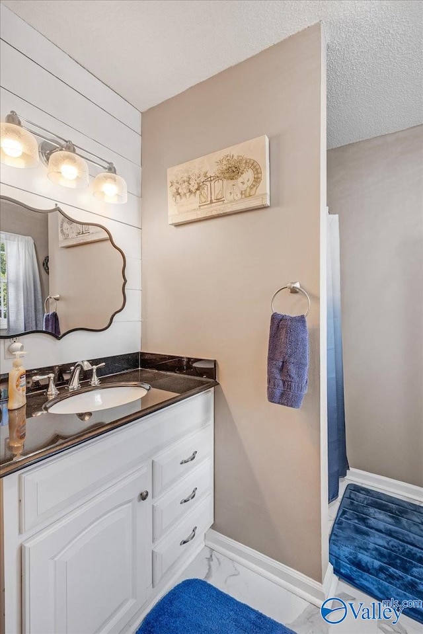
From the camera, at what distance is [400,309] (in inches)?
80.3

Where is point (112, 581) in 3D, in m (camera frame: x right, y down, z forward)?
(-0.34, 0.90, 1.02)

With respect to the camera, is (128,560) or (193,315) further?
(193,315)

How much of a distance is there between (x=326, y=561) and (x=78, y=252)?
6.14 feet

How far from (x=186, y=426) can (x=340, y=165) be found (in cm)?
215

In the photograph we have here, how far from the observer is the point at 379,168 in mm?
2109

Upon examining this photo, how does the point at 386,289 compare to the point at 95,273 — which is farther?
the point at 386,289

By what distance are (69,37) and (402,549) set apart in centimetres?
294

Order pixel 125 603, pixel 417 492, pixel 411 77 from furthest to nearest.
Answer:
pixel 417 492, pixel 411 77, pixel 125 603

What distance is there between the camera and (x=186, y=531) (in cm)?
138

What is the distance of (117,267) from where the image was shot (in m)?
1.72

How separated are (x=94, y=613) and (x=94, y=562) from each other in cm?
17

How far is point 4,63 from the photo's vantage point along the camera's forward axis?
1203 millimetres

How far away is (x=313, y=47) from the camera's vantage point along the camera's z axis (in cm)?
130

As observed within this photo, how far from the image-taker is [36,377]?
1.25 meters

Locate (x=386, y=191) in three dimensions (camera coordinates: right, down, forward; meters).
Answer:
(1.21, -0.87, 2.08)

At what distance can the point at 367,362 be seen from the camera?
215 cm

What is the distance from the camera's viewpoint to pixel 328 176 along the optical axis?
2.31 metres

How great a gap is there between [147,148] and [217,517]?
215 centimetres

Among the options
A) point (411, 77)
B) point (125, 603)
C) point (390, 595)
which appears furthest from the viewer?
point (411, 77)

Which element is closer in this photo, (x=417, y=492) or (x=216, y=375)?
(x=216, y=375)

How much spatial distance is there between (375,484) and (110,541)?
1.91m

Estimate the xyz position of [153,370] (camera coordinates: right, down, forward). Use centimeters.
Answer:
(-35, 32, 181)
